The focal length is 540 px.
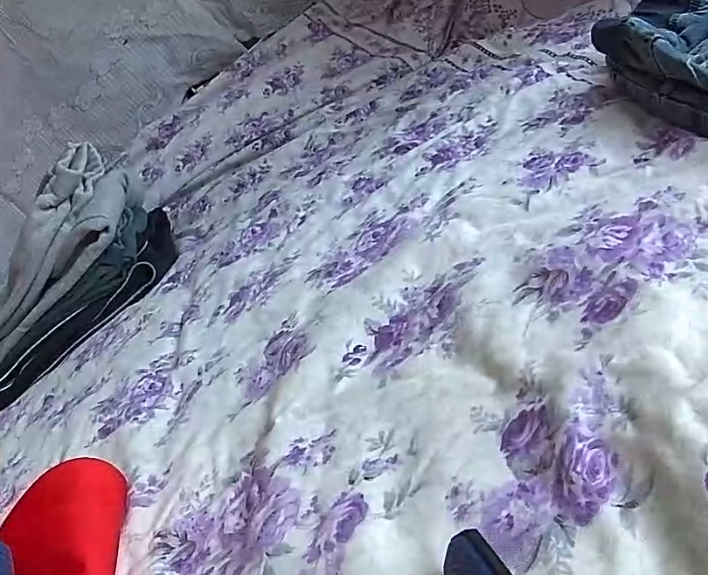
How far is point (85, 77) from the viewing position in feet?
2.317

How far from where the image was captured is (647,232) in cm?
17.2

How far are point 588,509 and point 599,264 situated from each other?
9.2 centimetres

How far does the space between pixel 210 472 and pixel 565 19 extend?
0.538m

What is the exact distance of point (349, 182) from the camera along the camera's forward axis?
1.344 feet

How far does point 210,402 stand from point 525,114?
26.2 cm

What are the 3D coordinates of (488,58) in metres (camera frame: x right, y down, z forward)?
(0.142, -0.229, 0.495)

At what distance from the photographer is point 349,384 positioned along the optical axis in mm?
199

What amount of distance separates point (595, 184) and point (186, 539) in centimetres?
22.1

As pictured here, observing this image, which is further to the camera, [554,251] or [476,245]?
[476,245]

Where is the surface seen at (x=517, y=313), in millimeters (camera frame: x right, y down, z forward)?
(55, 7, 176)

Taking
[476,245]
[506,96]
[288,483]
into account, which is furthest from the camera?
[506,96]

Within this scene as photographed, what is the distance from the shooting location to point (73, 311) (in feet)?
1.606

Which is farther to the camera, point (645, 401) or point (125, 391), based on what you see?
point (125, 391)

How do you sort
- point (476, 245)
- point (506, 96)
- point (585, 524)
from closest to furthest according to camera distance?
point (585, 524)
point (476, 245)
point (506, 96)

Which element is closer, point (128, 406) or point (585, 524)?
point (585, 524)

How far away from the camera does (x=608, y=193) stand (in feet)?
0.678

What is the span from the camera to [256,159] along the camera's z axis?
0.643 m

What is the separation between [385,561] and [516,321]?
88mm

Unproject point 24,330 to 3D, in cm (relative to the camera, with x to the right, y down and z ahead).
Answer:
(-34.2, 3.6, 48.6)

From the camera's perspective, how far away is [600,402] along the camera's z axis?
126mm

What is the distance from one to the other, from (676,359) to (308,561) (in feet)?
0.378

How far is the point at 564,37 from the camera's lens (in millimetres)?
433
